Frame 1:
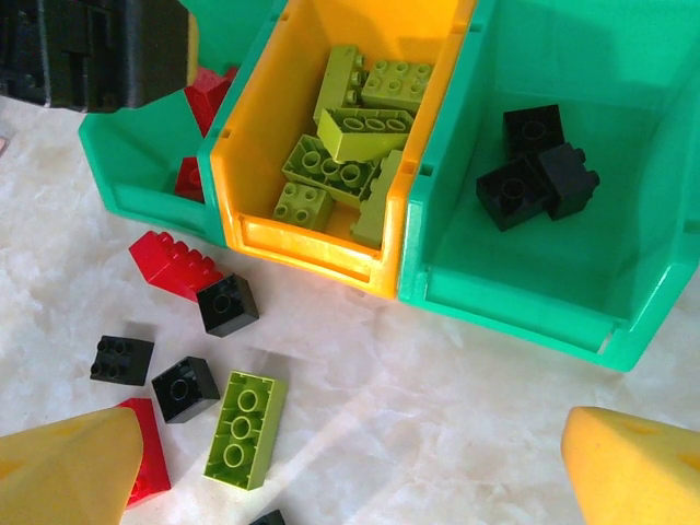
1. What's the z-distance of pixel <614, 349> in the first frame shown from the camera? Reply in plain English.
0.201 meters or so.
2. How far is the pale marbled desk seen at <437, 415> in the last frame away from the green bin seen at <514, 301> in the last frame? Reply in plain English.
Looks like 0.084 meters.
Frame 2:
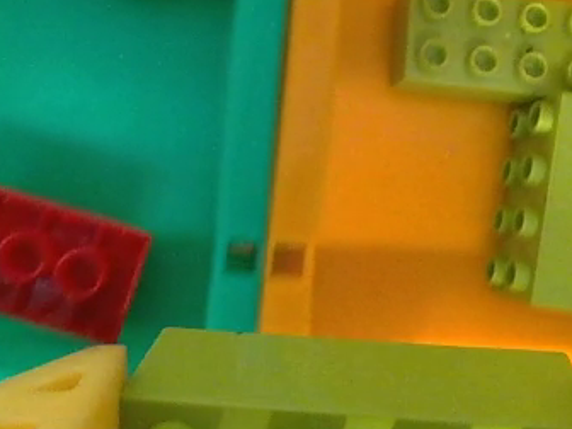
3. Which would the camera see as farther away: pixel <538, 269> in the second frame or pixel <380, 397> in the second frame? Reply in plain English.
That would be pixel <538, 269> in the second frame.
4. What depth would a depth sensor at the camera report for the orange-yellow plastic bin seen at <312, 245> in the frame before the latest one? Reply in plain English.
Around 0.257 meters.
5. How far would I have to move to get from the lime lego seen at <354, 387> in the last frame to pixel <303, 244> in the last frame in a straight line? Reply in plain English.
0.059 meters
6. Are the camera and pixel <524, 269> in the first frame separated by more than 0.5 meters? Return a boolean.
False
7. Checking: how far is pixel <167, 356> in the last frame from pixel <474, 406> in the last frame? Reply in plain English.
Just about 0.039 meters.
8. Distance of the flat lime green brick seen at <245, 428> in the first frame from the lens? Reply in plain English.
About 0.266 meters.
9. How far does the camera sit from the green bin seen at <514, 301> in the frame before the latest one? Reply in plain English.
I'd say 0.216 meters.
